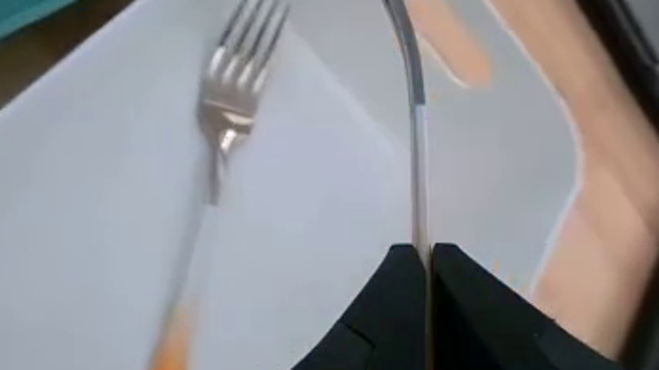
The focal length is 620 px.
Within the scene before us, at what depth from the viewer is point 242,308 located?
0.713 ft

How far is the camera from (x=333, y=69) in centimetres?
25.9

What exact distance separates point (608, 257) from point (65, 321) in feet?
0.950

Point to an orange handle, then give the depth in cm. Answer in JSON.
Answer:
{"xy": [166, 363], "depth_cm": 20.2}

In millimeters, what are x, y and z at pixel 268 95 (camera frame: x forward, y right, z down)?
(240, -23, -35)

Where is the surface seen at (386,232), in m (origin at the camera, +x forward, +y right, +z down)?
(0.255, 0.024, 0.020)

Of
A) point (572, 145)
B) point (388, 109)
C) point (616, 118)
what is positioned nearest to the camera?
point (572, 145)

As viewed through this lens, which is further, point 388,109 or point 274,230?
point 388,109

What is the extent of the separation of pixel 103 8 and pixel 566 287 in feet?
0.854

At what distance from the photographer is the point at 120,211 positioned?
20.4 cm

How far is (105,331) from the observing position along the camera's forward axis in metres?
0.195

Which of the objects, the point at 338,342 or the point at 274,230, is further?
the point at 274,230

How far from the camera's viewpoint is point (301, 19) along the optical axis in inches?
9.94

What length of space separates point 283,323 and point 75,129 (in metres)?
0.096

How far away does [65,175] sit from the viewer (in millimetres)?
197

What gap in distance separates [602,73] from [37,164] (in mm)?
331

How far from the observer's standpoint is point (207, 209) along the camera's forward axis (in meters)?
0.218

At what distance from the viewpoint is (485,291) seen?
0.280 ft
